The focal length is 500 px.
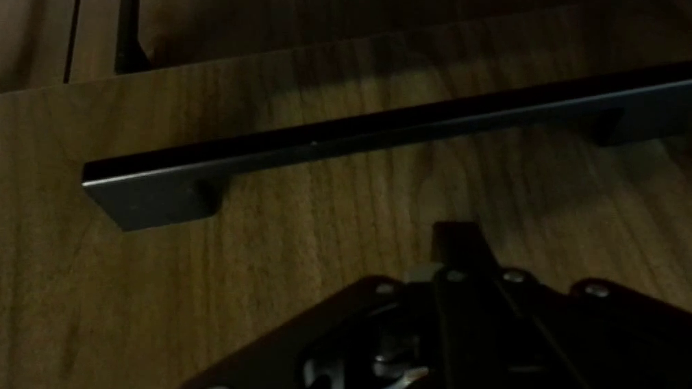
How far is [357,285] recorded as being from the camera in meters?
0.12

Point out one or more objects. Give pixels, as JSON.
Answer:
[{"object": "grained wood drawer", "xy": [331, 227]}]

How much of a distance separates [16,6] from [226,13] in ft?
0.53

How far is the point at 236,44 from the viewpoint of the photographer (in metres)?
0.34

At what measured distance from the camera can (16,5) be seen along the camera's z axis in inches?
15.18

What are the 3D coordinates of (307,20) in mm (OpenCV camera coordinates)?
(-27, -120, 350)

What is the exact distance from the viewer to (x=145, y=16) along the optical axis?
0.37 m

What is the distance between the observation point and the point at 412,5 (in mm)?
349

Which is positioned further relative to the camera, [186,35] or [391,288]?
[186,35]

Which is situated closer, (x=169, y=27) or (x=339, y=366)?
(x=339, y=366)

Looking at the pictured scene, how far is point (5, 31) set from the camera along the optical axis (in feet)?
1.22

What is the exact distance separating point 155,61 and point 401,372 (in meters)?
0.30

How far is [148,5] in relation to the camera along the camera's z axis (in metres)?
0.37

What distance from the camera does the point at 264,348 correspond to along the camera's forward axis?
9.8 cm

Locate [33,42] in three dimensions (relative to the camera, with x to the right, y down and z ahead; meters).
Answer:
(-0.219, -0.107, 0.363)
